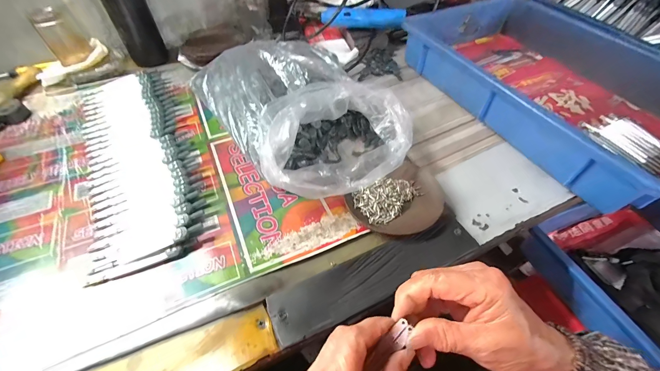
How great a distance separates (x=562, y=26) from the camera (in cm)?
55.9

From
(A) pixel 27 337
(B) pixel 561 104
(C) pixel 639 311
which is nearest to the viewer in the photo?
(A) pixel 27 337

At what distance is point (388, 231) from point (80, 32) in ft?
2.042

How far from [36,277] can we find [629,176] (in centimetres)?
61.7

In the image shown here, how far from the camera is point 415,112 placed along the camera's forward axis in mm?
483

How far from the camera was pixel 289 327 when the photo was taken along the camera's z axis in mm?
267

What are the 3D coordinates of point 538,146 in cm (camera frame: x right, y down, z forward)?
(27.6, -5.2, 38.9)

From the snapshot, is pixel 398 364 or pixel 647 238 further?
pixel 647 238

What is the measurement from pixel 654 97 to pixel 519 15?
28.0 cm

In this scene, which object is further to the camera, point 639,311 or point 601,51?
point 601,51

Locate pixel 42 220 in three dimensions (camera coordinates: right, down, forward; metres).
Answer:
(-0.335, 0.041, 0.342)

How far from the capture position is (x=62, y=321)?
271mm

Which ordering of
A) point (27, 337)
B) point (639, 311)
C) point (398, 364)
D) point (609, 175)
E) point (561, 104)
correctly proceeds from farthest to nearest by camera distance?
1. point (561, 104)
2. point (639, 311)
3. point (609, 175)
4. point (27, 337)
5. point (398, 364)

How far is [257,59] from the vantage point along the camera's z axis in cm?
41.5

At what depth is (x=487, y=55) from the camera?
616mm

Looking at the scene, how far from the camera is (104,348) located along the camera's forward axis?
0.849 ft

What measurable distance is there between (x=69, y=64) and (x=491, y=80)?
691 mm

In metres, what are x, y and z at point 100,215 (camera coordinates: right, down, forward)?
(-0.267, 0.035, 0.343)

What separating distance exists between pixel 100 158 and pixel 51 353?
245 millimetres

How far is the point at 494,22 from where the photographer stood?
24.28 inches

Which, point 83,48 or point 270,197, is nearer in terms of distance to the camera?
point 270,197

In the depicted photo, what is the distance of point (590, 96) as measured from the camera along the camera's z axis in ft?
1.703

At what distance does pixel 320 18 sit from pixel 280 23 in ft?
0.314
